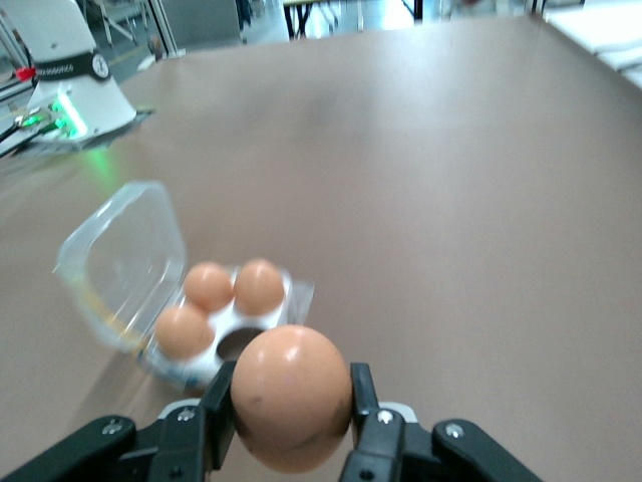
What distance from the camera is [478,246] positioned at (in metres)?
0.380

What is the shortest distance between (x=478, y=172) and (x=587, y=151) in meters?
0.145

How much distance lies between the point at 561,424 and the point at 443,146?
40.1 centimetres

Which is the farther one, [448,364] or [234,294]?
[234,294]

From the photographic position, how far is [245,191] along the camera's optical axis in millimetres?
525

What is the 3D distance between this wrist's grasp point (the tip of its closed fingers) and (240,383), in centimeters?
4.1

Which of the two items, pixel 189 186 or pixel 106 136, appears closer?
pixel 189 186

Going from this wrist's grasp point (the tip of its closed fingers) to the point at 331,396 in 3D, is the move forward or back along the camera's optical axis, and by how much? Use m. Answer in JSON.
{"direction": "back", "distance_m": 0.036}

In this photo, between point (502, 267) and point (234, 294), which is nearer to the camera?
point (234, 294)

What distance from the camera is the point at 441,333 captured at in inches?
12.00

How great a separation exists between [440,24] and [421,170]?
88.2 centimetres

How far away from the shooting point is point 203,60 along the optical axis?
1.196 m

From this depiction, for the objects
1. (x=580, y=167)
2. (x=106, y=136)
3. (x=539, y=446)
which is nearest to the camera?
(x=539, y=446)

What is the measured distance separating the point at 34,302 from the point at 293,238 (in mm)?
277

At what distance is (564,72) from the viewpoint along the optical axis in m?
0.717

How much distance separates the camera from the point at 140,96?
958mm

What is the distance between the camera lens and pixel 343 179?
51.7cm

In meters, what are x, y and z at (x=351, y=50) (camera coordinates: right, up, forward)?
(0.076, 0.517, 1.042)

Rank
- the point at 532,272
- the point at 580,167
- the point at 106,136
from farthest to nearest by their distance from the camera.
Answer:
the point at 106,136 → the point at 580,167 → the point at 532,272

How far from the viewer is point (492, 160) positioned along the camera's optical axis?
0.506m

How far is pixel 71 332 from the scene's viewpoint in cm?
35.7

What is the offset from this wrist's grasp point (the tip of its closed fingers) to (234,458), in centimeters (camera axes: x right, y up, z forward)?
(-4.7, -7.9, 8.4)

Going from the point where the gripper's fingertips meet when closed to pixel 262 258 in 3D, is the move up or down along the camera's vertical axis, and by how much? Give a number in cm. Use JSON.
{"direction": "up", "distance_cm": 4.3}

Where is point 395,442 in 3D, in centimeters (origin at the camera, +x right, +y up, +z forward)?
(2.0, -5.4, 10.4)

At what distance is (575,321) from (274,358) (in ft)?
0.891

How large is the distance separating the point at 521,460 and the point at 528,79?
2.281ft

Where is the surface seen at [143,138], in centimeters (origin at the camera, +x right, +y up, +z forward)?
(-34.2, 19.9, 73.6)
